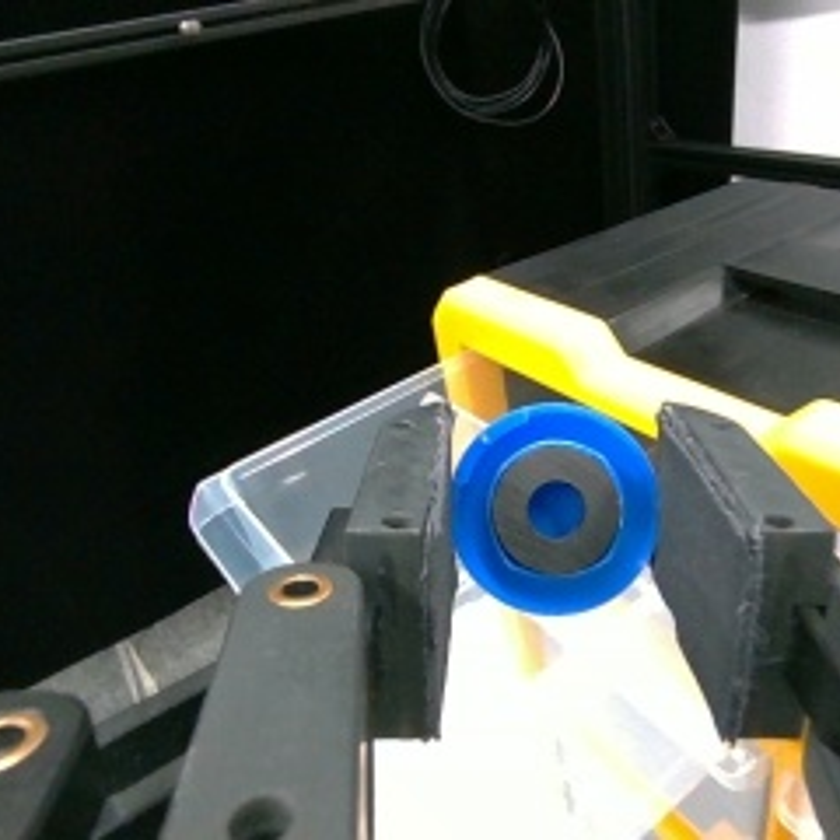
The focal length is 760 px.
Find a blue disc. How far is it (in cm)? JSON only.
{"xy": [533, 428], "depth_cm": 9.9}
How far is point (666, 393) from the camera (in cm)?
18.3
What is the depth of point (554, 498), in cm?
9.9
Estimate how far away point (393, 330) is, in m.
1.403
